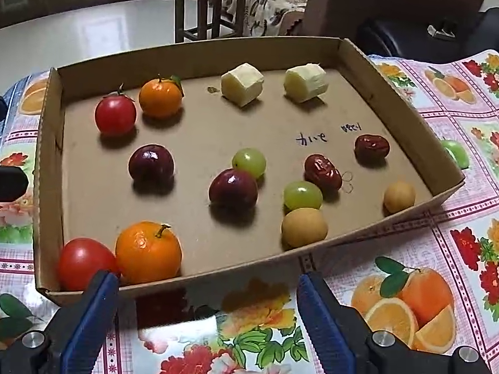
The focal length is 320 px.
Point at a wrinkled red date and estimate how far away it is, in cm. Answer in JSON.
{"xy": [320, 170], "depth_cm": 21.2}
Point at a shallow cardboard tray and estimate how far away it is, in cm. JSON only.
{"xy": [86, 196], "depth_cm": 21.0}
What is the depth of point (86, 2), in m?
2.522
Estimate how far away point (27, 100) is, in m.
0.276
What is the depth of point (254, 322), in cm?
16.9
